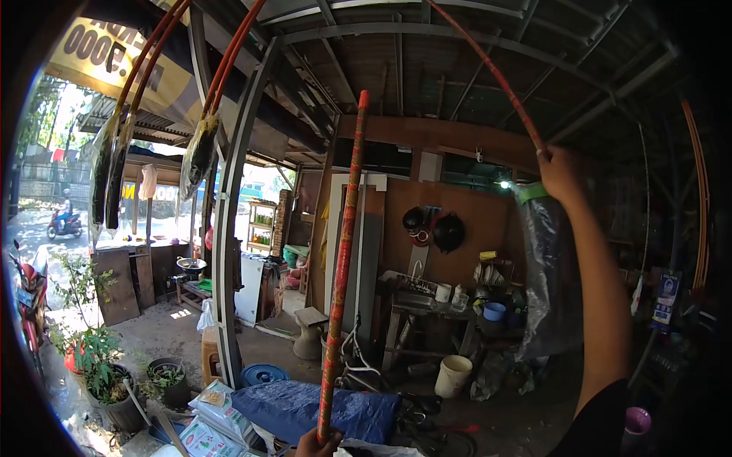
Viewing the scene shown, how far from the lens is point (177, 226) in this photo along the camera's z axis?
306.2 centimetres

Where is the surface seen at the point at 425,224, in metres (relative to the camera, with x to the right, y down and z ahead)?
(0.611, -0.068, 2.454)

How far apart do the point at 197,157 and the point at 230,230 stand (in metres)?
0.787

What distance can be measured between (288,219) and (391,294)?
12.607ft

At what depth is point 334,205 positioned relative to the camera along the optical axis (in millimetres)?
2560

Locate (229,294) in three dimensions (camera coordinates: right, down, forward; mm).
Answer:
(-756, 347, 1097)

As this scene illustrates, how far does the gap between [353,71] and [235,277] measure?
1.853 metres

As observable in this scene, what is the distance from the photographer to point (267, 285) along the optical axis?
2874mm

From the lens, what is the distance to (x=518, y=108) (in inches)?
13.77

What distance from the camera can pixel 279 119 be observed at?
63.52 inches

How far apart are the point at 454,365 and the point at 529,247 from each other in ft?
6.447

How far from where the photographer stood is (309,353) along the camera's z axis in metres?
2.115

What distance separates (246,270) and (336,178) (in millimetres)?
1718

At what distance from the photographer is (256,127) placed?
1.438 metres

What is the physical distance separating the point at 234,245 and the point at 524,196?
130.4cm

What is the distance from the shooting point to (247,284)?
110.50 inches

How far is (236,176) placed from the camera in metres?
1.059

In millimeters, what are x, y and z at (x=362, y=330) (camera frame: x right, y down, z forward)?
(-50, 1028, 2299)
